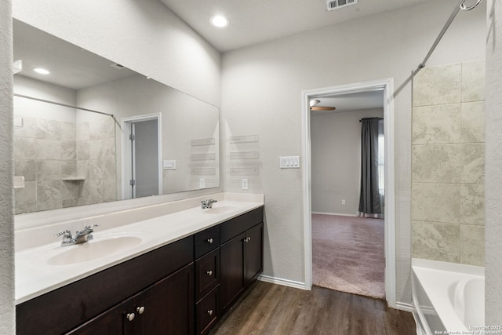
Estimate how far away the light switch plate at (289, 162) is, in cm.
239.5
